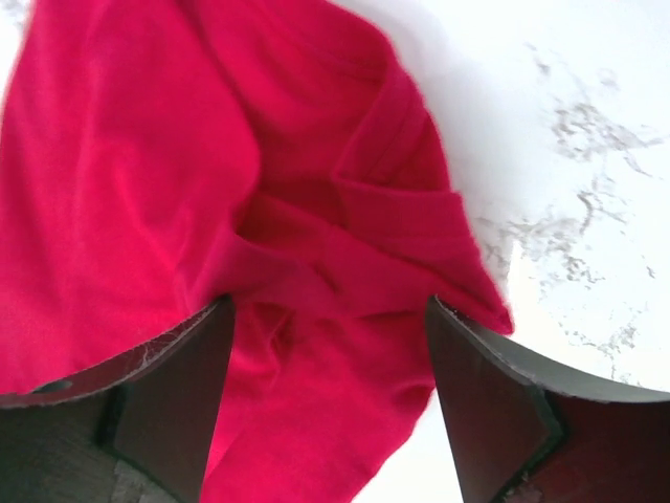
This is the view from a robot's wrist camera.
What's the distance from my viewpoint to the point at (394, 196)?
Its depth is about 14.4 centimetres.
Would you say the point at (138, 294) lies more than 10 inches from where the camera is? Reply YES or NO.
NO
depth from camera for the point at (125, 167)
17.1 centimetres, roughly.
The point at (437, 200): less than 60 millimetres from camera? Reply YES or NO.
NO
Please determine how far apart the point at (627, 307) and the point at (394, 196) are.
About 9.4 centimetres, straight-line.
